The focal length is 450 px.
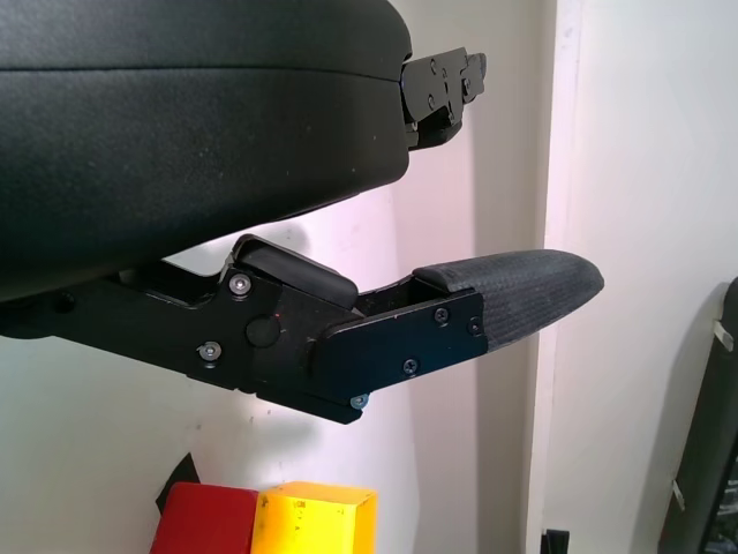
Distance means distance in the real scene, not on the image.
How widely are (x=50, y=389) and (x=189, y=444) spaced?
0.280 ft

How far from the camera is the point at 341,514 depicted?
0.201m

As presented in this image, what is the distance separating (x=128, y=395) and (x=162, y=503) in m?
0.058

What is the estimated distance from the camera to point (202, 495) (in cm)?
21.1

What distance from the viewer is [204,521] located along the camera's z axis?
0.677 feet

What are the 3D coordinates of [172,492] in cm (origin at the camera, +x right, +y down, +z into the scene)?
(-9.3, 10.5, 21.5)

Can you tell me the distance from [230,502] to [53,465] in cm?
7.6

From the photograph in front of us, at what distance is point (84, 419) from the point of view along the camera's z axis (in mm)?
176

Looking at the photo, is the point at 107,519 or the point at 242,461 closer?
the point at 107,519

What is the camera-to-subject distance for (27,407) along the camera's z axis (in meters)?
0.156

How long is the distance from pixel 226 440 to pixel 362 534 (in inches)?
3.84

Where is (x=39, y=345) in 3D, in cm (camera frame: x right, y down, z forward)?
(-11.8, 2.6, 16.1)

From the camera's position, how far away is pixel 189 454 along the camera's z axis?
0.758ft

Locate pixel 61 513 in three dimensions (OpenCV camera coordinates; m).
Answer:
(-0.113, 0.089, 0.167)

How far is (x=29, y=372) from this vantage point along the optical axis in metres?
0.157

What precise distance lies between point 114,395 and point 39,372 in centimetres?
3.5

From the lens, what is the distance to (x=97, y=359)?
18.2cm

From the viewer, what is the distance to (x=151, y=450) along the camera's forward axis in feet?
0.680

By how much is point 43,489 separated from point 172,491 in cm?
6.5
